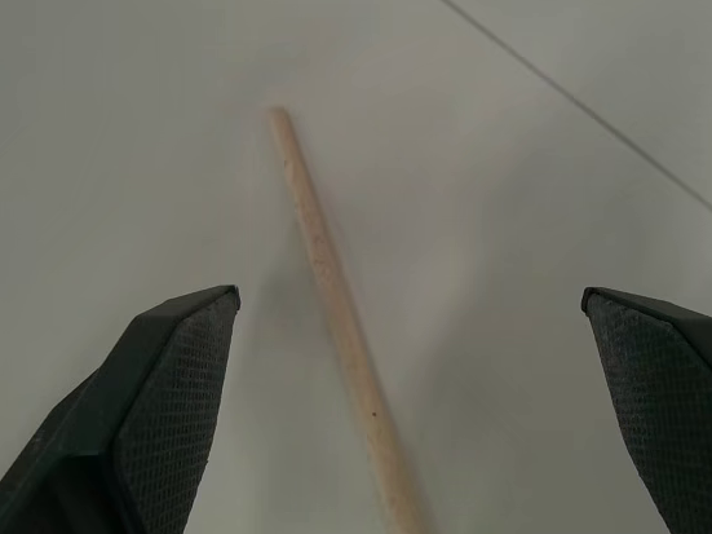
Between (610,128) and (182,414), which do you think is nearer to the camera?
(182,414)

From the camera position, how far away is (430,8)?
160mm

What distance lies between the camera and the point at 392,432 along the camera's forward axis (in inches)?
4.81

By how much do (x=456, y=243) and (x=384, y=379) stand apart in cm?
4.1

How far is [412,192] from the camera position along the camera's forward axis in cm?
13.9

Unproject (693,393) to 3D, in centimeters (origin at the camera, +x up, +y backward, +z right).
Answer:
(-1.7, -6.8, 4.6)

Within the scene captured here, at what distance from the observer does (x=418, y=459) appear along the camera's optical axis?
0.398 ft

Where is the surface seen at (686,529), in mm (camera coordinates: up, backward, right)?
(-37, -69, 46)

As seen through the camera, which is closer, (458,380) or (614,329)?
(614,329)

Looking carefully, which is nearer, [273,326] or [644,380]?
[644,380]

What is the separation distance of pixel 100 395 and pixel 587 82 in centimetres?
16.4

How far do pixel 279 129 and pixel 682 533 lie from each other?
121 mm

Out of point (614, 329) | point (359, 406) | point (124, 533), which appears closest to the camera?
point (124, 533)

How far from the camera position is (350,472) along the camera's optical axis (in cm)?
11.8

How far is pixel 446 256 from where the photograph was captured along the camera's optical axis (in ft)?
0.445

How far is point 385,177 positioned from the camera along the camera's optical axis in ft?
0.457

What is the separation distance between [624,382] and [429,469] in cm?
5.3

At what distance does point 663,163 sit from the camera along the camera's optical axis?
159 mm

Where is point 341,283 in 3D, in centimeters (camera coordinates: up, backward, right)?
(-0.4, -13.0, -0.3)

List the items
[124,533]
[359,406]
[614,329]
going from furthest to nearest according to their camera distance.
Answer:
[359,406] → [614,329] → [124,533]

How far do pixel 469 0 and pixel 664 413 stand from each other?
141mm

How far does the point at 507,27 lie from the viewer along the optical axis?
0.163 meters

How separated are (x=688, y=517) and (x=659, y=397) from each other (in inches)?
0.65
